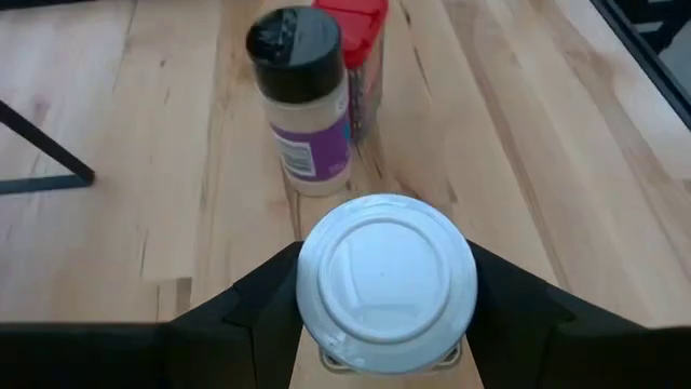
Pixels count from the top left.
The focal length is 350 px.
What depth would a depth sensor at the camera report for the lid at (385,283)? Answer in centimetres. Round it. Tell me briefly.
8 centimetres from the camera.
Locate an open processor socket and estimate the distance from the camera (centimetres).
There isn't an open processor socket in this view.
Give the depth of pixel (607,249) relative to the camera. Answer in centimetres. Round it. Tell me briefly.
22 centimetres or so.
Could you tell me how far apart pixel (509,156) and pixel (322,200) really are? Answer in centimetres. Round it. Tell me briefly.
roughly 14 centimetres
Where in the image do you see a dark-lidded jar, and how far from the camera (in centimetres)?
(303,103), 17 centimetres
